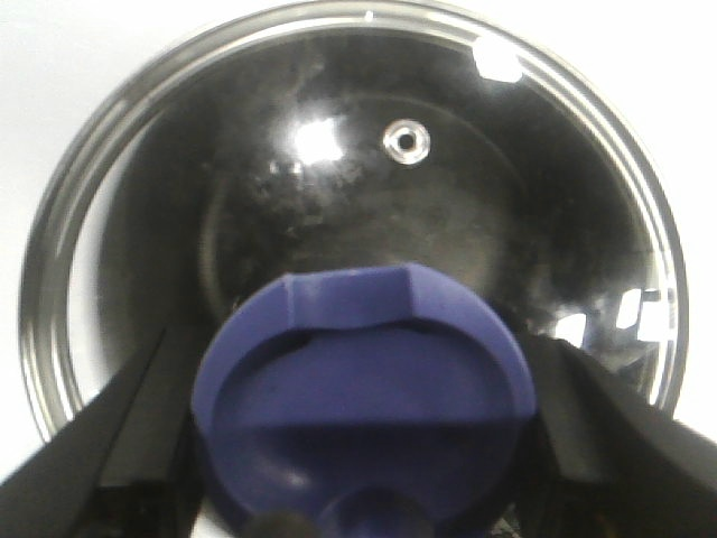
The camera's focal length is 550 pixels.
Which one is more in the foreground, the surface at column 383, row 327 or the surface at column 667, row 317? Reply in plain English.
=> That's the surface at column 383, row 327.
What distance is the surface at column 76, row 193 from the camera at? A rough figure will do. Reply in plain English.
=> It's about 7 inches away.
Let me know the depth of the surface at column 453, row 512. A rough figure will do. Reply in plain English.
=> It's about 3 inches away.
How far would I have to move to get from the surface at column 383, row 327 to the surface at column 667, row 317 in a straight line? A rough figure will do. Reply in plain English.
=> Estimated: 6 inches.
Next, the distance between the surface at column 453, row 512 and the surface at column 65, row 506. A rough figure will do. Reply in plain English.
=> Estimated: 2 inches.
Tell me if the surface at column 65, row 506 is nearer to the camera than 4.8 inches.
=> Yes
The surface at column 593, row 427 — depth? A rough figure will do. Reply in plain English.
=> 3 inches from the camera.
